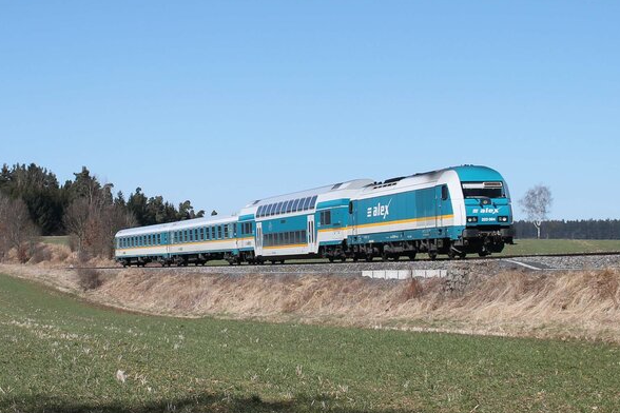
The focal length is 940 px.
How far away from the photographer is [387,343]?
22.0m

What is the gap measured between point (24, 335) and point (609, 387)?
14702mm

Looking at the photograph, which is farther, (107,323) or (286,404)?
(107,323)

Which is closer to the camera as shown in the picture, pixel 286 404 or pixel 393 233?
pixel 286 404

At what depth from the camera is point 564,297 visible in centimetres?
2763

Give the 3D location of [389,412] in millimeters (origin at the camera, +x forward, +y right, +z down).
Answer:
(13394, 1065, 2822)

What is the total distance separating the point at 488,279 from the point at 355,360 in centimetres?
1377

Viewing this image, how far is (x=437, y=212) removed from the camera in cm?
3986

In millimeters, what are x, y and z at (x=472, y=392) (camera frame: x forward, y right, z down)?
(14986, 2446, 2821)

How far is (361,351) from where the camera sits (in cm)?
2049

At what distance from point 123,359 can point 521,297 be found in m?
14.5

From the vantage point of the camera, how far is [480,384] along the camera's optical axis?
1580cm

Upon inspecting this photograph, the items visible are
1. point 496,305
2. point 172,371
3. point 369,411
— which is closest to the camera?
point 369,411

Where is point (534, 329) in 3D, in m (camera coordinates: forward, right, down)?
(25.10, 5.64, 3.10)

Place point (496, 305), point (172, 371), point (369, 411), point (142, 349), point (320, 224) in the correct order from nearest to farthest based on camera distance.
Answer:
point (369, 411) < point (172, 371) < point (142, 349) < point (496, 305) < point (320, 224)

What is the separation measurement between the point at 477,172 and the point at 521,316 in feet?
42.9

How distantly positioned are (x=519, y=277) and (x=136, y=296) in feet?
92.2

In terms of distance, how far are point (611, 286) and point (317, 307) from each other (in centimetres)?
1245

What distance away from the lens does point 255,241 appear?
5883 cm

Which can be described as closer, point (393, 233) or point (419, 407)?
point (419, 407)

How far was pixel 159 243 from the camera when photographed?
237 ft

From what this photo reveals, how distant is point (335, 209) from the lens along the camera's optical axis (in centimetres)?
4833

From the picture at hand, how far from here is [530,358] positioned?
1894cm
